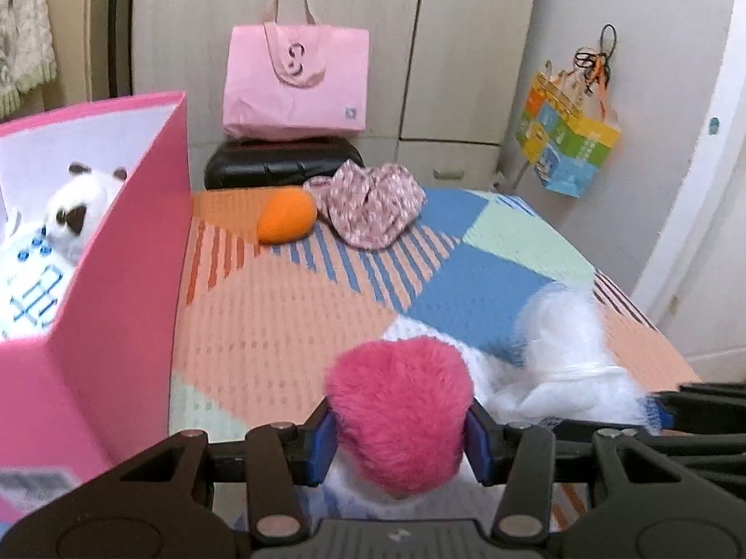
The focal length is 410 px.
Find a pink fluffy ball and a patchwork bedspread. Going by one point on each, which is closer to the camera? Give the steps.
Pink fluffy ball: pixel (399, 399), depth ≈ 13.3 cm
Patchwork bedspread: pixel (264, 317), depth ≈ 24.9 cm
Depths: 13.3 < 24.9
Answer: pink fluffy ball
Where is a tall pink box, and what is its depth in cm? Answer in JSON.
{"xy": [52, 399], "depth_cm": 7.6}
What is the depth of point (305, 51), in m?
0.774
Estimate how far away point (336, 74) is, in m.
0.806
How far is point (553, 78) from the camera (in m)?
0.820
